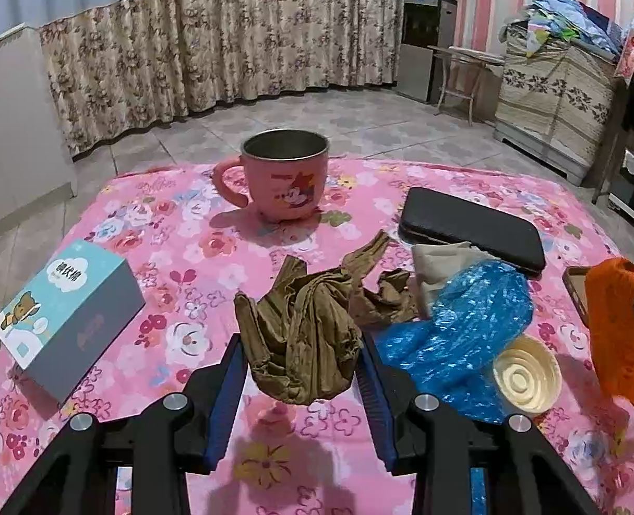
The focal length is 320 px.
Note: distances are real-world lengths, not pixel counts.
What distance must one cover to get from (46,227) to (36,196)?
256 mm

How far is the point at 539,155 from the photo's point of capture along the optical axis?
1697 millimetres

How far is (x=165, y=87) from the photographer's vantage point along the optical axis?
67.65 inches

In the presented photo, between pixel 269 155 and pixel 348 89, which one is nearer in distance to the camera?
pixel 269 155

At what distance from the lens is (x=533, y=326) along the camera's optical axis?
216 mm

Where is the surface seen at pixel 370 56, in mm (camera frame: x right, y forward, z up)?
(491, 2429, 1768)

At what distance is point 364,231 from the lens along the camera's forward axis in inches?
11.56

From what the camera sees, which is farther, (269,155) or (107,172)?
(107,172)

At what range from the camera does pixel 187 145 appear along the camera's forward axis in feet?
5.325

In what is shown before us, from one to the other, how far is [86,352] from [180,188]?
23.1cm

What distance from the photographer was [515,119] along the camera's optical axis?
1729mm

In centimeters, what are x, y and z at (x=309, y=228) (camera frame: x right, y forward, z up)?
(-0.7, 29.8, 2.7)

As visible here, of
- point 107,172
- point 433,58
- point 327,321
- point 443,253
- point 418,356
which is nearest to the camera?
point 327,321

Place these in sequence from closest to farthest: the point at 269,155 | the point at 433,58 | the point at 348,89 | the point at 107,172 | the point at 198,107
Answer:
the point at 269,155, the point at 107,172, the point at 198,107, the point at 433,58, the point at 348,89

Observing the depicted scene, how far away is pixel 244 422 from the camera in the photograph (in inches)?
6.45

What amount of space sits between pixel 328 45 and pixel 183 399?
2.777 m

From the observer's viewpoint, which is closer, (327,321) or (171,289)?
(327,321)

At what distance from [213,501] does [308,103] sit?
2437mm

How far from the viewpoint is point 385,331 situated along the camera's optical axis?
189 millimetres

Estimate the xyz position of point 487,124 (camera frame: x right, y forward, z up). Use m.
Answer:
(1.383, 2.183, 1.063)

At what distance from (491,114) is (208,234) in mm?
2661

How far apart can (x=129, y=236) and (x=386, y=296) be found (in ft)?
0.822

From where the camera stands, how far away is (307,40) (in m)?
2.107
